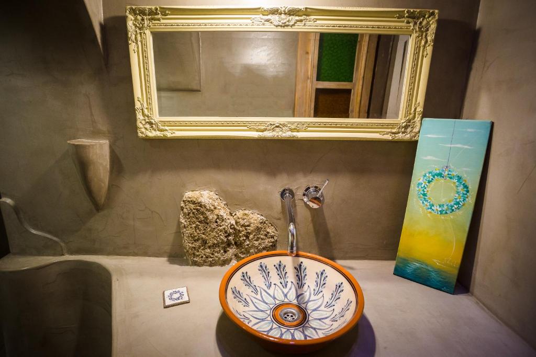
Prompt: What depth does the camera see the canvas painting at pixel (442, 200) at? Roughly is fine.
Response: approx. 107 cm

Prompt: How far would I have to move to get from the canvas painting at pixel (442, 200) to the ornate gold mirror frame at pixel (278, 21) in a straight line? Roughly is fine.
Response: approx. 82 cm

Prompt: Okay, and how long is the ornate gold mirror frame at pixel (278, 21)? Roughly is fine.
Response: approx. 99 cm

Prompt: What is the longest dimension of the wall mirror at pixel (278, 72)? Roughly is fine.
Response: approx. 100 cm

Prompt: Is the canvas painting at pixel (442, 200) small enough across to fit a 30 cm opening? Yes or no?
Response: yes

